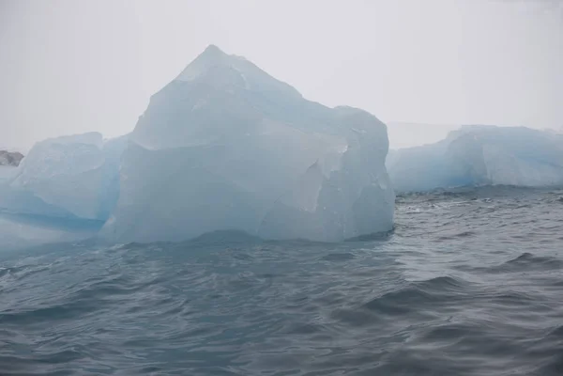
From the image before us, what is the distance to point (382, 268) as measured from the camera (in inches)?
238

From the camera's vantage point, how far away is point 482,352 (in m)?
3.35

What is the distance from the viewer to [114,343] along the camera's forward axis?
13.5ft

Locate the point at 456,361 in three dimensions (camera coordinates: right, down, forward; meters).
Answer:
(1.27, 1.26, 3.23)

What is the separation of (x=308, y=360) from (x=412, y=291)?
186 cm

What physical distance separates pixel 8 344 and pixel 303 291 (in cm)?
301

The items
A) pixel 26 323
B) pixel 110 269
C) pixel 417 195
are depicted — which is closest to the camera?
pixel 26 323

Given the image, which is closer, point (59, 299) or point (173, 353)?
point (173, 353)

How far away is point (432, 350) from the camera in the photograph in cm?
344

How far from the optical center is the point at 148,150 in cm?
882

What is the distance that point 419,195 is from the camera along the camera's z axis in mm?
16328

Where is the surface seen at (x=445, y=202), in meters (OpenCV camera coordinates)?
(4.99, 0.44, 13.58)

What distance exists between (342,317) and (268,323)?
0.73 m

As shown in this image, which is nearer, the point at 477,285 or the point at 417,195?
the point at 477,285

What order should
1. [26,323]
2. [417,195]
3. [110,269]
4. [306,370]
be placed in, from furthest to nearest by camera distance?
[417,195], [110,269], [26,323], [306,370]

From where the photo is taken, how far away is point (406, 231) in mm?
9219

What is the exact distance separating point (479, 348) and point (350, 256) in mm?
3548

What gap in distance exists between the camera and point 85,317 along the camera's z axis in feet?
16.2

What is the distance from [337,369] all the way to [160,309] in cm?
245

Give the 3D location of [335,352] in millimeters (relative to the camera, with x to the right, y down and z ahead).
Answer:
(432, 1320, 3570)

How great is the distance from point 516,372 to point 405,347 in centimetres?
81

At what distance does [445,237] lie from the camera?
8.27 metres

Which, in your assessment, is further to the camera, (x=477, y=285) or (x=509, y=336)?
(x=477, y=285)
